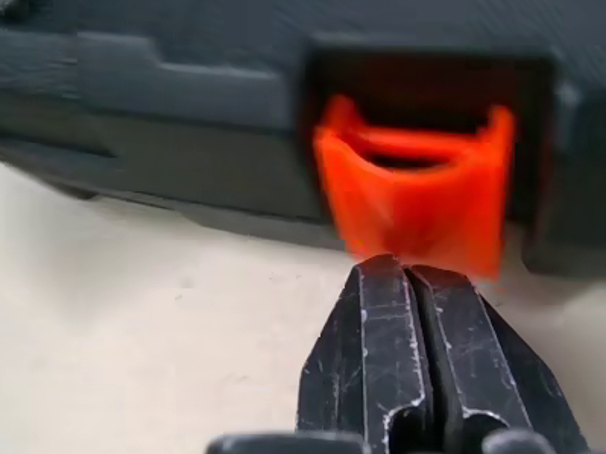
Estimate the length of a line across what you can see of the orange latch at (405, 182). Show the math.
Real span ~ 2.6 cm
Edges: (321, 173), (504, 193)
Span in the image = sqrt((504 - 321)**2 + (193 - 173)**2) = 184 px
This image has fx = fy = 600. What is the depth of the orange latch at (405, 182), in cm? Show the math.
Depth = focal length * real span / span in the image = 600 * 2.6 / 184 = 8.5 cm
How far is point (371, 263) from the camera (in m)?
0.091
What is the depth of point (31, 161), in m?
0.119
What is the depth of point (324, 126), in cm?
8.5
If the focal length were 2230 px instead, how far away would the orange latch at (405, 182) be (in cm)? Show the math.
Depth = focal length * real span / span in the image = 2230 * 2.6 / 184 = 31.5 cm
